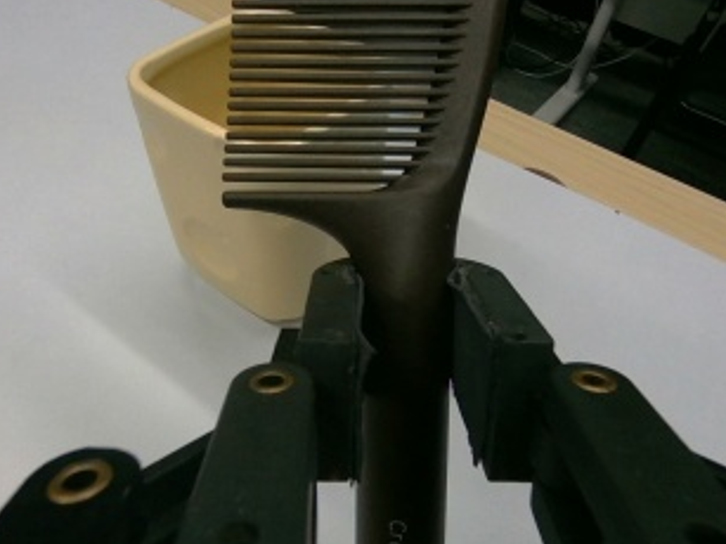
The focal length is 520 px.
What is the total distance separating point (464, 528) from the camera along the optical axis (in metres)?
0.201

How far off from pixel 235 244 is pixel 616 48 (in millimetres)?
1786

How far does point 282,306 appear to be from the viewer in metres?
0.233

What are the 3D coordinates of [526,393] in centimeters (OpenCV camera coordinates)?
(2.3, 1.7, 7.2)

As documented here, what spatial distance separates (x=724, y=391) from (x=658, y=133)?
1.459 meters

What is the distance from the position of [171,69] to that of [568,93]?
4.992ft

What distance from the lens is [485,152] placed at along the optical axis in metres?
0.344

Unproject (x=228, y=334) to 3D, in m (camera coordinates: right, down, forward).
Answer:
(-0.065, 0.030, 0.246)

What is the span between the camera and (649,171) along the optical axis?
15.16 inches

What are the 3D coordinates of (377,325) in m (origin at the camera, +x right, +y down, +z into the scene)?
(0.002, 0.009, 0.089)

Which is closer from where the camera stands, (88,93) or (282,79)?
(282,79)

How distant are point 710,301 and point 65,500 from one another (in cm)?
31.5

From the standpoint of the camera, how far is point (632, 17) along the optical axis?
4.371 feet

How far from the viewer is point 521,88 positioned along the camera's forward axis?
1.557 meters

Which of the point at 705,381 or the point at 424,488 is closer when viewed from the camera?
the point at 424,488

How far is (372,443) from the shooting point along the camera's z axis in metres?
0.089

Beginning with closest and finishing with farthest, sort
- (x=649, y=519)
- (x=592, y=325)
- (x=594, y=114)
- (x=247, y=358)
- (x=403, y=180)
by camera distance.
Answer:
(x=649, y=519)
(x=403, y=180)
(x=247, y=358)
(x=592, y=325)
(x=594, y=114)

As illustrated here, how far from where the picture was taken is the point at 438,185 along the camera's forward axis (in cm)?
8.2

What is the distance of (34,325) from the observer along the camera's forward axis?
0.791 feet

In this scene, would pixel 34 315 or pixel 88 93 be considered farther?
pixel 88 93

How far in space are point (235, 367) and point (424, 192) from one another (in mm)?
179

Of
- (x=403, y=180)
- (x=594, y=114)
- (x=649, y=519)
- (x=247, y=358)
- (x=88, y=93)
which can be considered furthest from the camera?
(x=594, y=114)
